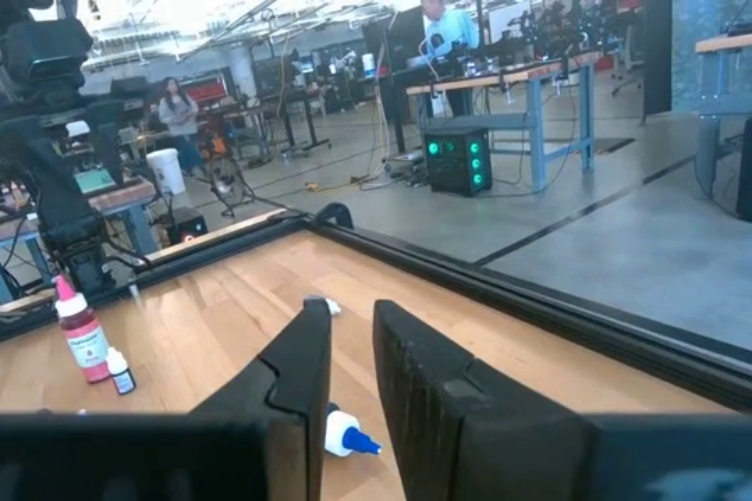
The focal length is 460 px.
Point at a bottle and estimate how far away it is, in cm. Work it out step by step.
Position in the image: (84, 333)
Edge pixels: (56, 278), (106, 378)
Span in the image = √((106 - 56)² + (378 - 278)²) = 112 px
Physical span ≈ 11.8 cm
Depth = focal length · physical span / span in the image = 460 · 11.8 / 112 = 48.5 cm
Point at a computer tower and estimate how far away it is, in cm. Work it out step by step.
Position in the image: (458, 155)
Edge pixels: (454, 129), (461, 194)
Span in the image = √((461 - 454)² + (194 - 129)²) = 65 px
Physical span ≈ 48.2 cm
Depth = focal length · physical span / span in the image = 460 · 48.2 / 65 = 341.1 cm
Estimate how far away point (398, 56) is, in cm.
385.3
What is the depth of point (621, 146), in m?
3.643
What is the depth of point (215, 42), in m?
4.203
